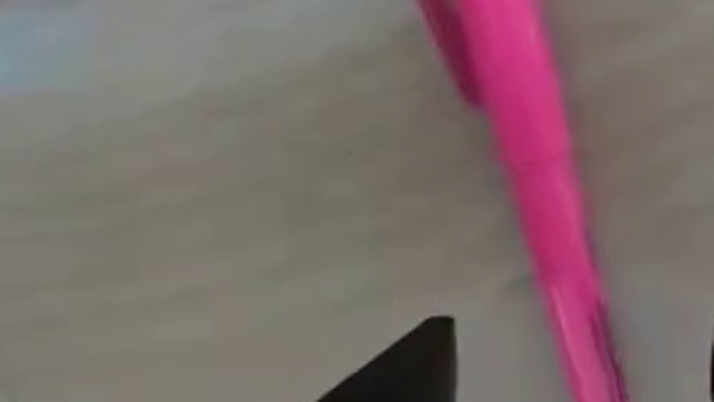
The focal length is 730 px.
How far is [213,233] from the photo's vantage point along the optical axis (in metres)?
0.131

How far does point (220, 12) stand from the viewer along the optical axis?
0.119 m

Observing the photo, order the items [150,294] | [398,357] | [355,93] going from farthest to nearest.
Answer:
[150,294], [355,93], [398,357]

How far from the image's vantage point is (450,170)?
11.8cm

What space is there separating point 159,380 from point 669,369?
93mm

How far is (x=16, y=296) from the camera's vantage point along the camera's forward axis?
0.475 ft

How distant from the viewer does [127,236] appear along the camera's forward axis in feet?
0.444

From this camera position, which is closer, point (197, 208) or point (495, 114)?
point (495, 114)

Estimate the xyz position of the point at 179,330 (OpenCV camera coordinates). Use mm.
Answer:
(-31, 23, 139)

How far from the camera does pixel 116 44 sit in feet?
0.408

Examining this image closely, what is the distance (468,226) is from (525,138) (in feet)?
0.061

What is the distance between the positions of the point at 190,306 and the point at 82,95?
1.55 inches

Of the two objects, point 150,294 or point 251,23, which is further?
point 150,294

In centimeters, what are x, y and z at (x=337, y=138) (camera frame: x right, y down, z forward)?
(-0.3, -1.0, 12.1)

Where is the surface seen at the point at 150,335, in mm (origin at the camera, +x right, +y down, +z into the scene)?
(-36, 24, 141)

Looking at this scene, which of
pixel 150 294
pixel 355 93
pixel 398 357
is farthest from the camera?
pixel 150 294

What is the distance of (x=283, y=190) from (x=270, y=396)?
40mm

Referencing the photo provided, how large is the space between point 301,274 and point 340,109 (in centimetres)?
3.0

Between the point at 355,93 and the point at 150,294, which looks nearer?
the point at 355,93

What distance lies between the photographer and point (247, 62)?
0.395 ft

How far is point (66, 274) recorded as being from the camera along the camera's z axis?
14.1 cm

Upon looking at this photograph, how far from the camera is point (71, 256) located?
0.457ft
